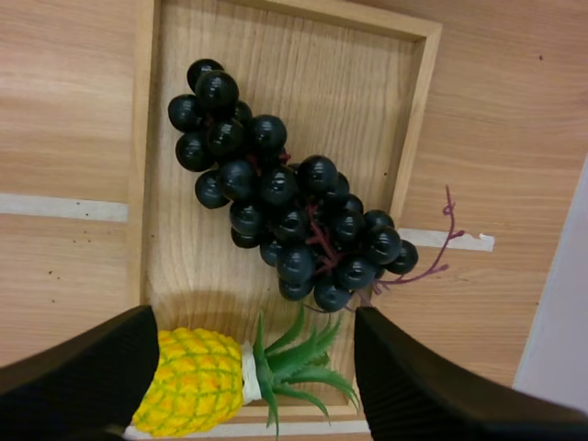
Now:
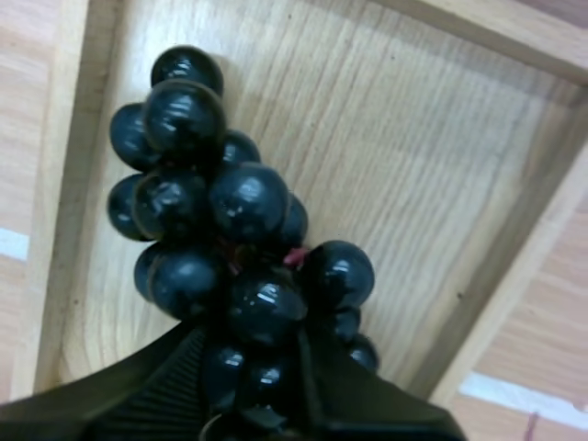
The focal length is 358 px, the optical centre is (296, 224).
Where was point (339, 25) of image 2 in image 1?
[282, 32]
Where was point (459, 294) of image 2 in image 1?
[385, 173]
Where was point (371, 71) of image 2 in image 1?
[305, 53]
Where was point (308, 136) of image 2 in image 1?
[278, 96]
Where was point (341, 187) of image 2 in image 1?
[303, 122]
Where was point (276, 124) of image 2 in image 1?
[259, 93]
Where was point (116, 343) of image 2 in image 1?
[182, 259]
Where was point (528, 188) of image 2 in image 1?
[403, 101]
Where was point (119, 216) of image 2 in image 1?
[186, 155]
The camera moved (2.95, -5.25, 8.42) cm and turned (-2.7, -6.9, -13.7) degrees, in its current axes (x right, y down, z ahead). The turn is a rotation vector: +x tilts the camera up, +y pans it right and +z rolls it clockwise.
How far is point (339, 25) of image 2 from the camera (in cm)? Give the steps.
Match in image 1: (282, 32)
Lens distortion: small
Without the rotation = (282, 32) rotated by (2.7, 6.9, 13.7) degrees = (375, 15)
Disparity in x = 375 - 339 = 36 px
Pixels from centre = 375 - 296 = 79 px
Depth = (focal length · move right - pixels from centre · move ahead) / disparity = (358 · 2.95 - 79 · 8.42) / 36 = (1056.1 - 665.18) / 36 = 390.92 / 36 = 10.9 cm
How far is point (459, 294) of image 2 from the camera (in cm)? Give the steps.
Match in image 1: (385, 173)
Lens distortion: small
Without the rotation = (385, 173) rotated by (2.7, 6.9, 13.7) degrees = (445, 182)
Disparity in y = 182 - 294 = -112 px
Pixels from centre = 182 - 224 = -42 px
Depth = (focal length · move down - pixels from centre · move ahead) / disparity = (358 · (-5.25) - (-42) · 8.42) / (-112) = (-1879.5 - (-353.64)) / (-112) = -1525.86 / (-112) = 13.6 cm
